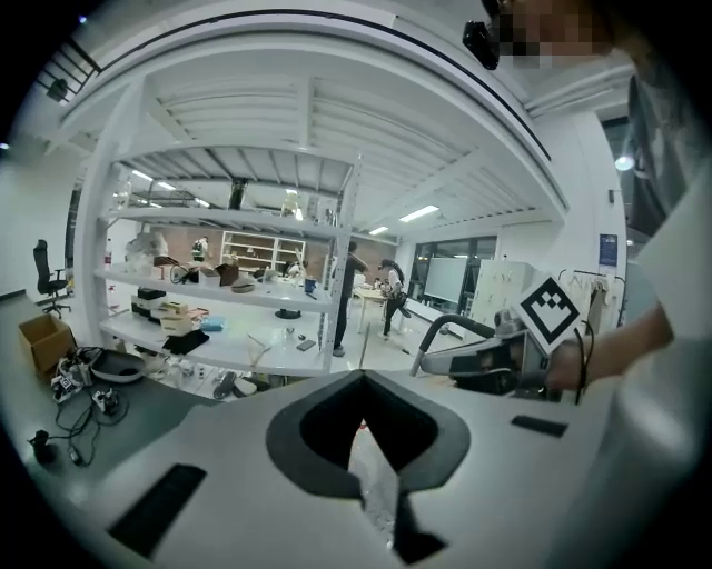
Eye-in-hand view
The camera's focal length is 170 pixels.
- 3D distance between the spot at pixel (x=221, y=376) and the spot at pixel (x=260, y=305): 0.92 m
- distance to the spot at pixel (x=229, y=243) minus distance to the spot at pixel (x=221, y=376): 3.51 m
- lens-to-spot at pixel (x=323, y=257) distance: 5.72 m
- nearer to lens (the spot at pixel (x=502, y=178) / the spot at pixel (x=260, y=305)): the spot at pixel (x=260, y=305)
